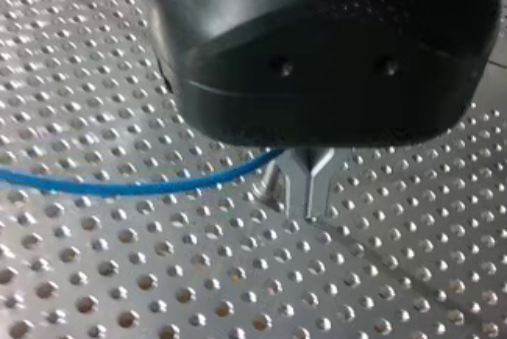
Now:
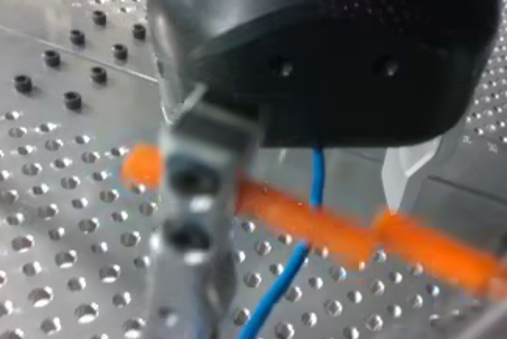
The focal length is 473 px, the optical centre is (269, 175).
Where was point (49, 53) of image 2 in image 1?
out of view
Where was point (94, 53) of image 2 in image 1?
out of view
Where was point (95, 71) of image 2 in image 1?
out of view
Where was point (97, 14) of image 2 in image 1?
out of view
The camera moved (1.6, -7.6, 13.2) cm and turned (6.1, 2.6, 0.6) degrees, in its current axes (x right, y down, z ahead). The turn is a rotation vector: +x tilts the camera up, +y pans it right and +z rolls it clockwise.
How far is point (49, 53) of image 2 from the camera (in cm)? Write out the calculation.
Same point in image 1: out of view, so can't triangulate
Depth by eye ~ 29.6 cm
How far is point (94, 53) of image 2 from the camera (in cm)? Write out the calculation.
Same point in image 1: out of view, so can't triangulate
Depth by eye ~ 31.2 cm
